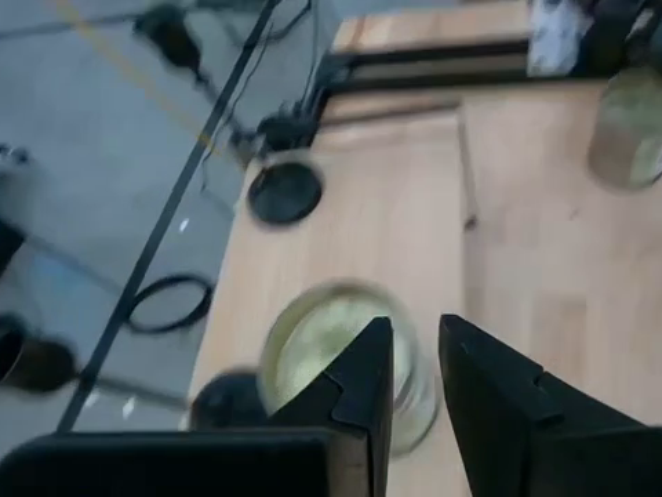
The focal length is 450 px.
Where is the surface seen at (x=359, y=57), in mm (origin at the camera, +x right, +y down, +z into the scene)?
(42, -278, 651)

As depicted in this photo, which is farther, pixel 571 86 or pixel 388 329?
pixel 571 86

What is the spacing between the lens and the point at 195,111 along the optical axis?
2249 mm

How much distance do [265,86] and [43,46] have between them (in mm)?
1997

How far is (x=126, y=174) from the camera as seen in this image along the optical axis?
7.141 ft

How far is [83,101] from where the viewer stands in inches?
104.86

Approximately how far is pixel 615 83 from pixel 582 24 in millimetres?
175

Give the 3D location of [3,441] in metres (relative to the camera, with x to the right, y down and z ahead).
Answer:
(-1.136, 0.672, 1.639)

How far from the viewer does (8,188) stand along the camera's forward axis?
2.459 meters

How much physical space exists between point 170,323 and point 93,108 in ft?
5.348

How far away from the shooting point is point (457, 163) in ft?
1.134

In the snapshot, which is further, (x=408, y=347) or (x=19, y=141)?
(x=19, y=141)

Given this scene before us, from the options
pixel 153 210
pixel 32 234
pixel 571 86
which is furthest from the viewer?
pixel 32 234

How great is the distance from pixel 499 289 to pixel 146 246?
1.711m

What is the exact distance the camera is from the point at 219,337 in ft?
1.118

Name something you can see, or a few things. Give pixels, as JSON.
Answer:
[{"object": "glass candle jar", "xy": [337, 338]}]

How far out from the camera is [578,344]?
38.2 centimetres

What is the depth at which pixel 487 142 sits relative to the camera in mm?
526
